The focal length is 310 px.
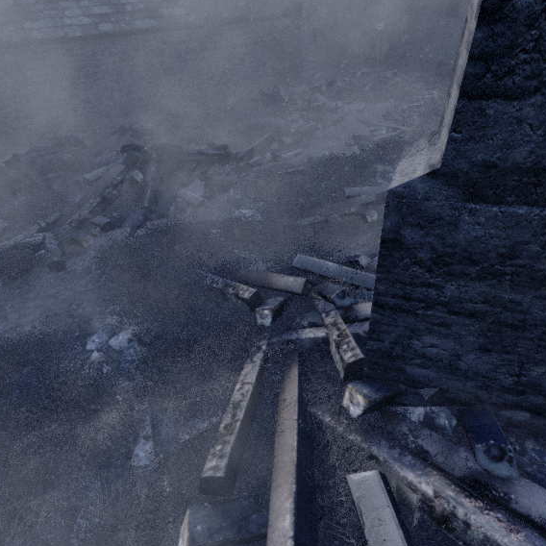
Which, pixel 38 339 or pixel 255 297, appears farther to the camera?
pixel 38 339

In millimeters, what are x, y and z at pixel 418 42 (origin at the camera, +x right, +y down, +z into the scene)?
(6338, -9961, 13388)

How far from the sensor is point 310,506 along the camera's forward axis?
6.43 feet

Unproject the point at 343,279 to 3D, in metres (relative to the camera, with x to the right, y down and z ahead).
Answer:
(0.89, 0.08, 3.84)

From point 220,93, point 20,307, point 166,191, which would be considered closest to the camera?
point 20,307

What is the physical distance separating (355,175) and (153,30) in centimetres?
1008

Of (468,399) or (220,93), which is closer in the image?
(468,399)

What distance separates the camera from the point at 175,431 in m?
2.69

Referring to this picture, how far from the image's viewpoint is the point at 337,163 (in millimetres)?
6689

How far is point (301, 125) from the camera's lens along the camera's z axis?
9.81m

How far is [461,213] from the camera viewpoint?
146cm

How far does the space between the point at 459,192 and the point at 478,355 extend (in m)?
1.15

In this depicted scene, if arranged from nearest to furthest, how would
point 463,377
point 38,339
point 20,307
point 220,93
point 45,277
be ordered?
point 463,377 < point 38,339 < point 20,307 < point 45,277 < point 220,93

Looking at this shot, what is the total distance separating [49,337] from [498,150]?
15.3ft

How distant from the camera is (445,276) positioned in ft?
5.58

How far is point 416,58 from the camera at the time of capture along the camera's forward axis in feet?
45.0

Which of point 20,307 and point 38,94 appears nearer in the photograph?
point 20,307

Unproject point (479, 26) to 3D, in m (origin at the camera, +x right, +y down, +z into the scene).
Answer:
(0.72, -0.86, 1.07)

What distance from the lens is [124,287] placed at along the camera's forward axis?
14.0ft

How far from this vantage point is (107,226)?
5.97m

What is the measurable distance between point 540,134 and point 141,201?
6688 millimetres

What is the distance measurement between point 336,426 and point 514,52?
2.57 m

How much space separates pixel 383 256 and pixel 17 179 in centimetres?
889
